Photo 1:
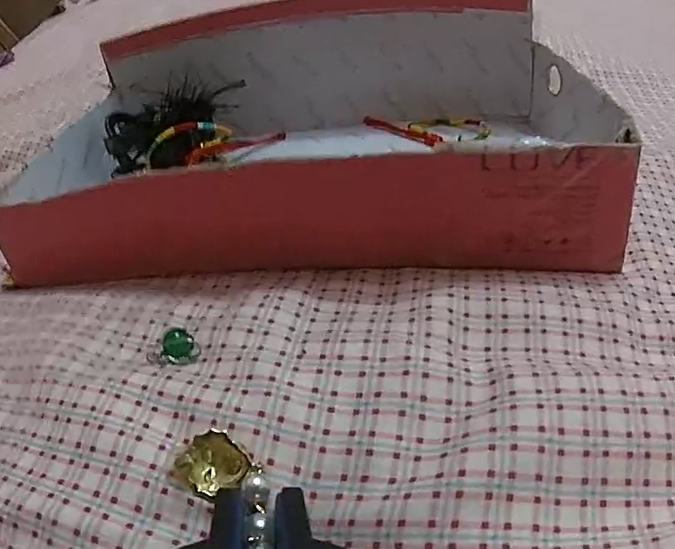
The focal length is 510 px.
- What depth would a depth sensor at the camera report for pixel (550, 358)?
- 14.7 cm
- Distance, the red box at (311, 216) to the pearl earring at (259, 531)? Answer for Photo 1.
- 10.9 cm
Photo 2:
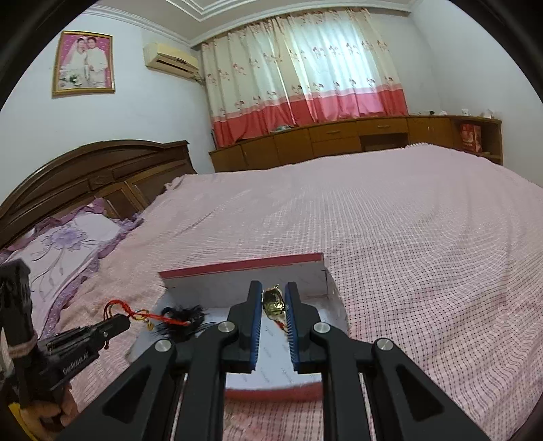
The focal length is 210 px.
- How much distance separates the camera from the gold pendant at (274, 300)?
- 11.6 cm
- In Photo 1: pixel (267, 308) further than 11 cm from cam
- yes
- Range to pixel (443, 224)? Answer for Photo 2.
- 33.0 cm
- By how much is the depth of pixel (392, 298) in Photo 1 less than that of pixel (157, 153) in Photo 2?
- 120.2 cm
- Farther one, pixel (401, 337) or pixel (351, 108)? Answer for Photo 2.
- pixel (351, 108)
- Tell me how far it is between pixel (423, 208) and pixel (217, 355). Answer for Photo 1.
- 8.5 cm
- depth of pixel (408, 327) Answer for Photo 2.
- 19.6 cm
